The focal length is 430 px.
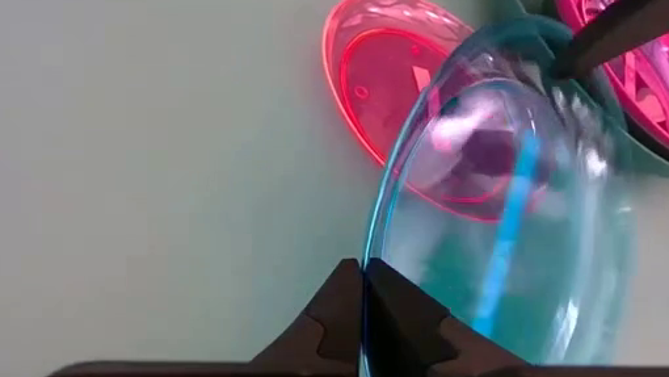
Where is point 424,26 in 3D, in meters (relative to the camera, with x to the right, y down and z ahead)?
(0.056, -0.101, 0.270)

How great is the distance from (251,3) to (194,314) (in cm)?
15.5

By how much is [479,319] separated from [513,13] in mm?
244

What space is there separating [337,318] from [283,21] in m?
0.185

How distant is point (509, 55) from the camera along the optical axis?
0.152 m

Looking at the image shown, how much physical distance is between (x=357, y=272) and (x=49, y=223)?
0.323 ft

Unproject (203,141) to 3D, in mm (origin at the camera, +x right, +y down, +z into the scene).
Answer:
(-51, -18, 166)

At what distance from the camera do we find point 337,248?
6.79 inches

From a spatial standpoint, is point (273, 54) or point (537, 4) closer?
point (273, 54)

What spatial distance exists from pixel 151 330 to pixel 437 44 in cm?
23.3

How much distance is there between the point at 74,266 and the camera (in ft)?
0.409

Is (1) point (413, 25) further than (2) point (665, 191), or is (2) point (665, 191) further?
(2) point (665, 191)

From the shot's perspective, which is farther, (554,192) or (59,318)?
(554,192)

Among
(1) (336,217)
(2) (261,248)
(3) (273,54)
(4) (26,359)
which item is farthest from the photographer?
(3) (273,54)

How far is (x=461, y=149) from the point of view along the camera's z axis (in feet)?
0.459

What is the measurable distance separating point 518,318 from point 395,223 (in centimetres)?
6.3

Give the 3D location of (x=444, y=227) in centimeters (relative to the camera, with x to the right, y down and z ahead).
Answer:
(3.5, 1.3, 13.7)

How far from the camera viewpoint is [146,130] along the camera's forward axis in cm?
15.6

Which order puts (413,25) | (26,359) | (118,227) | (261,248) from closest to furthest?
(26,359), (118,227), (261,248), (413,25)

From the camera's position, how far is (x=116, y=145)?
0.148 meters

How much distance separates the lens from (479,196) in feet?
0.473

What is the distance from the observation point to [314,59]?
0.217m

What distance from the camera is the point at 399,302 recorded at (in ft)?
0.259
